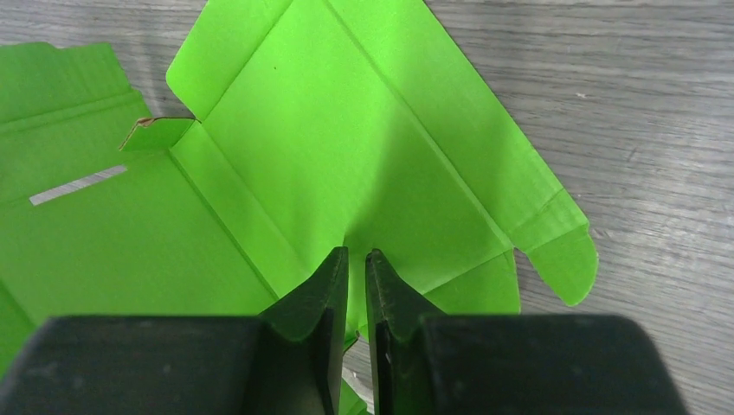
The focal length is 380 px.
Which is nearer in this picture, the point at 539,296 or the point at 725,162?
the point at 725,162

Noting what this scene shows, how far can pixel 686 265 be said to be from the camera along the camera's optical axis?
108 mm

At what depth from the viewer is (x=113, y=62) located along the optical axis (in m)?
0.171

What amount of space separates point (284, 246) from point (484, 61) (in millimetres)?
107

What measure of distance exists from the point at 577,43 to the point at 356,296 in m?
0.118

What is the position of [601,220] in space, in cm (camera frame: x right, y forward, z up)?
(7.3, 11.3, -0.2)

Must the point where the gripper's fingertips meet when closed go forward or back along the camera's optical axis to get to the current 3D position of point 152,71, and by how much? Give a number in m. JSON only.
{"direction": "forward", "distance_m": 0.022}

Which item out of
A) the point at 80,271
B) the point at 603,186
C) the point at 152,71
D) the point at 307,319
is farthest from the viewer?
the point at 152,71

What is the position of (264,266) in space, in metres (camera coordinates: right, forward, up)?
(-0.045, 0.172, -0.025)

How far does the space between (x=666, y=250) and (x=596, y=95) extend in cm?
5.0

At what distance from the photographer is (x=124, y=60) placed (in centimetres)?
17.7

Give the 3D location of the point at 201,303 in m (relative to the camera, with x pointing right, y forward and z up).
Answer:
(-0.067, 0.155, -0.038)

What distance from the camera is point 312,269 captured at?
0.536 ft

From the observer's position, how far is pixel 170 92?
0.561 ft

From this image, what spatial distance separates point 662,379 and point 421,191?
103 mm

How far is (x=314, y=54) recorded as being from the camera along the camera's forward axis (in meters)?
0.133

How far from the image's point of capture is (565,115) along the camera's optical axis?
4.30 inches

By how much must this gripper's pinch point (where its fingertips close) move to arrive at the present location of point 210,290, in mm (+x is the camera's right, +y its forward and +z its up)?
(-62, 10, -16)

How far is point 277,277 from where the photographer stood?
17.1 cm

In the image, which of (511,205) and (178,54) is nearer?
(511,205)

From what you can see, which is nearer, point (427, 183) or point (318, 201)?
point (427, 183)

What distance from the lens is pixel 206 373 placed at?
0.031 meters

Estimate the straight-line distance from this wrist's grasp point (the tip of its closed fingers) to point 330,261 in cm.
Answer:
2.3

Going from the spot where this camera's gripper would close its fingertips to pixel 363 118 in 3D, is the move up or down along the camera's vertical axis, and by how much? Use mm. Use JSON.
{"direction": "up", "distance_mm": 51}

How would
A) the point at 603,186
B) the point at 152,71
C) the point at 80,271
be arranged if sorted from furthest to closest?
the point at 152,71, the point at 80,271, the point at 603,186

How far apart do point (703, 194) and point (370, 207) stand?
0.100m
